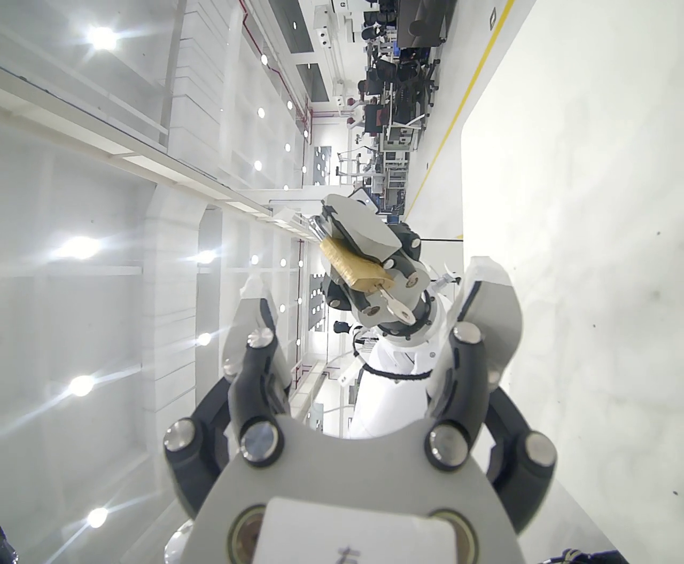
The spot at [418, 116] lies at roughly 5.38 m from the camera.
Between the spot at [177, 258] and the spot at [472, 52], the one closer to the camera is the spot at [472, 52].
The segment joining the spot at [418, 116] and the spot at [278, 109] has a length of 3.58 m.
The distance separating the spot at [299, 151] and the spot at [472, 52] is roughly 5.59 m.
The distance from the camera to the spot at [278, 109] comes out to 6.49 m.
The spot at [299, 151] has a depth from the camera of 7.46 m.
In camera coordinates, the spot at [133, 372] has a depth of 3.45 m.
